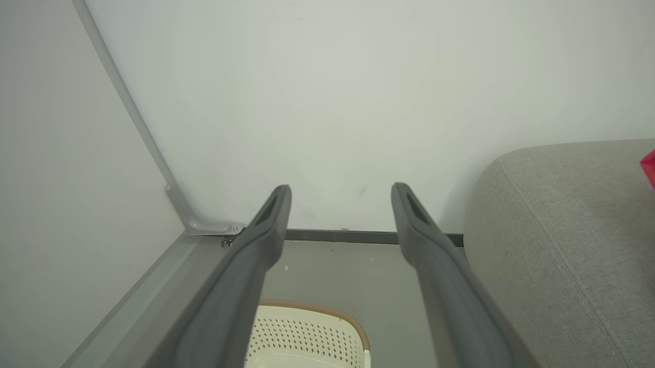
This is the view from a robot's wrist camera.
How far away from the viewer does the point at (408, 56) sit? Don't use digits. Forty-seven centimetres
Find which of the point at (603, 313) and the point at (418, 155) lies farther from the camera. The point at (418, 155)
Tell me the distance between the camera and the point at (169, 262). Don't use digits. Seventy-nine centimetres
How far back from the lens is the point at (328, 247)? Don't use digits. Seventy-nine centimetres
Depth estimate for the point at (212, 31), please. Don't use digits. Fifty-three centimetres
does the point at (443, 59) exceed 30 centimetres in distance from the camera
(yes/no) Yes
